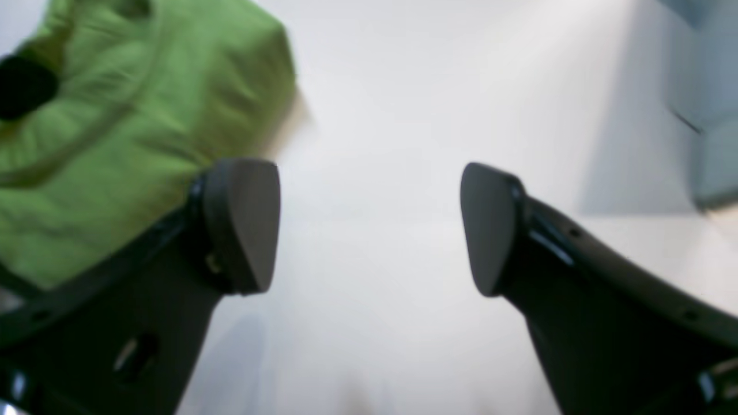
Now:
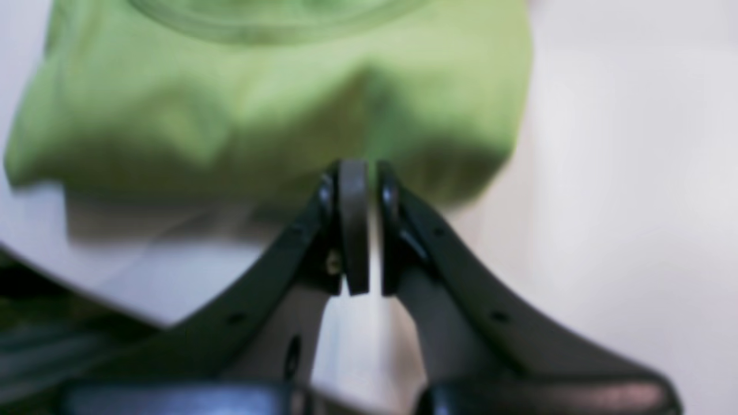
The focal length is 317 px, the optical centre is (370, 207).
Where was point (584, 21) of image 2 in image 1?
[427, 201]
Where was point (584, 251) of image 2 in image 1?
[416, 363]
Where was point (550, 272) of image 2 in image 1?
[393, 380]
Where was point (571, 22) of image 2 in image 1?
[419, 200]
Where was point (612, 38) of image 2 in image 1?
[443, 214]
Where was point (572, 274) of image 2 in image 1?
[407, 381]
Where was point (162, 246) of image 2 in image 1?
hidden
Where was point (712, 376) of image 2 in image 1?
out of view
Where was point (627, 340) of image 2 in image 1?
out of view
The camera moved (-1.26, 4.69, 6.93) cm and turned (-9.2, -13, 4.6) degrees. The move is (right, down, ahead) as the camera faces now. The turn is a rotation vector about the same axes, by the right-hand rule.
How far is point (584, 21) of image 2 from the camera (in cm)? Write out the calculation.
In image 1: (427, 201)
Lens distortion: small
With the camera's turn undone = (427, 201) rotated by (9.2, 13, -4.6) degrees = (505, 139)
Parallax in y = 139 - 21 = 118 px
Pixels from centre = 139 - 207 = -68 px
Depth = (focal length * move down - pixels from centre * move ahead) / parallax = (317 * 4.69 - (-68) * 6.93) / 118 = (1486.73 - (-471.24)) / 118 = 1957.97 / 118 = 16.6 cm
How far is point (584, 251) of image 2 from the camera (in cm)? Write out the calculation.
In image 1: (416, 363)
Lens distortion: small
With the camera's turn undone = (416, 363) rotated by (9.2, 13, -4.6) degrees = (499, 304)
Parallax in x = 499 - 584 = -85 px
Pixels from centre = 499 - 370 = 129 px
Depth = (focal length * move right - pixels from centre * move ahead) / parallax = (317 * (-1.26) - 129 * 6.93) / (-85) = (-399.42 - 893.97) / (-85) = -1293.39 / (-85) = 15.2 cm
